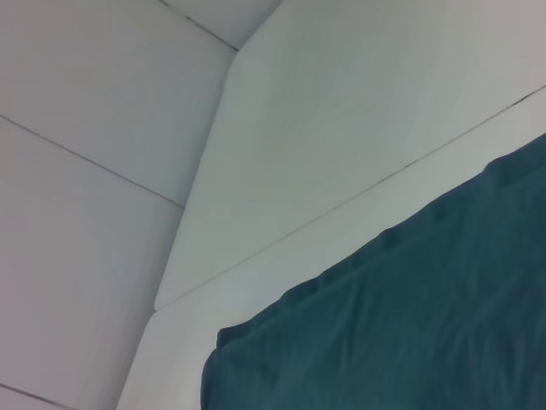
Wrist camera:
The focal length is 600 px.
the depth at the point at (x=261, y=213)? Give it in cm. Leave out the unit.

75.4

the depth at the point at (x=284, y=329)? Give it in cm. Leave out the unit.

56.0

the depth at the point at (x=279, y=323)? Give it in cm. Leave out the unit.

57.3

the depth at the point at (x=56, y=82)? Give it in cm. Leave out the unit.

105.1

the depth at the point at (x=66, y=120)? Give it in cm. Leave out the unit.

104.1

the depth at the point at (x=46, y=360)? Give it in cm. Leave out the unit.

90.4

